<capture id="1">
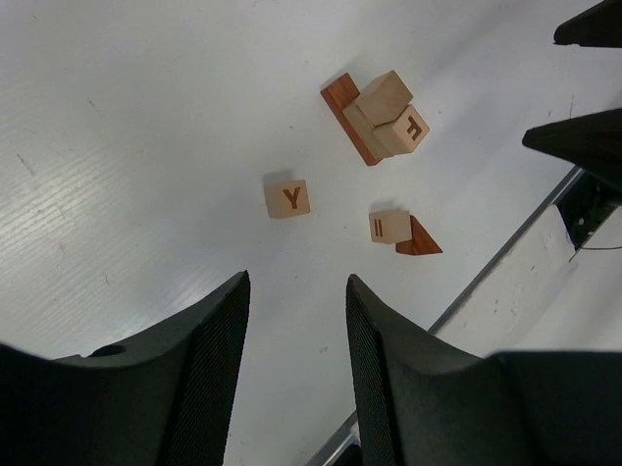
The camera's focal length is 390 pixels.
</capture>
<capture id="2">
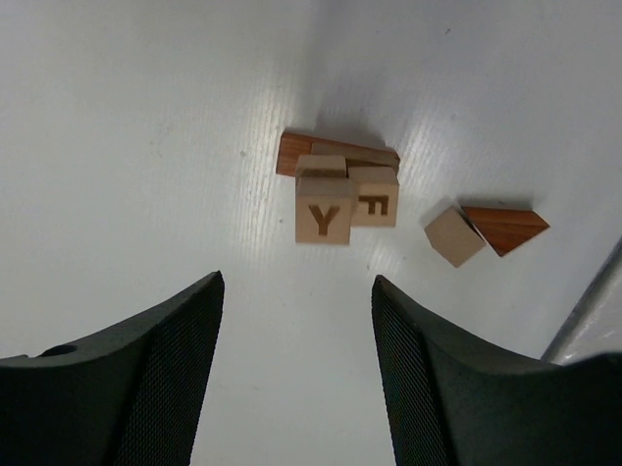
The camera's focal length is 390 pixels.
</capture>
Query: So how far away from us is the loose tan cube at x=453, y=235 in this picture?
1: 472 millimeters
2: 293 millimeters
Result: 2: 293 millimeters
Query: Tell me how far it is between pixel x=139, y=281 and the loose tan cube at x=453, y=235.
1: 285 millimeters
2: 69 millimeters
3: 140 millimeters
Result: 1: 285 millimeters
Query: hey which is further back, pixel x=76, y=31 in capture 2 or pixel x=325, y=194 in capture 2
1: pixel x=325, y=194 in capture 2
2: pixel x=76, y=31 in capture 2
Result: 2: pixel x=76, y=31 in capture 2
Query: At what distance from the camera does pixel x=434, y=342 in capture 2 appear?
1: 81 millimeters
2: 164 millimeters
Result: 1: 81 millimeters
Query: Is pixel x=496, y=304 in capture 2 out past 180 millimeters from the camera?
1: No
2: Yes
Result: 2: Yes
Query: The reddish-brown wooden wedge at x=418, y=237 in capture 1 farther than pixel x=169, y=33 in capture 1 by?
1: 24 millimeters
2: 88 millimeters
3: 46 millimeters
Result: 2: 88 millimeters
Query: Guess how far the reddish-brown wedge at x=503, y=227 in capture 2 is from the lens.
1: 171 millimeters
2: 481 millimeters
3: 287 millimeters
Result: 3: 287 millimeters
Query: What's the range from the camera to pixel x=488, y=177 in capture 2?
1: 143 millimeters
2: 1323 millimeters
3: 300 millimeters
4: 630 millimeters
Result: 3: 300 millimeters
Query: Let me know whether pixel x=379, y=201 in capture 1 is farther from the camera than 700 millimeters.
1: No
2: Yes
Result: 1: No
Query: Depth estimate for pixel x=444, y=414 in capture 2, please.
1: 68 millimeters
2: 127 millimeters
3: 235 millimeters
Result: 1: 68 millimeters
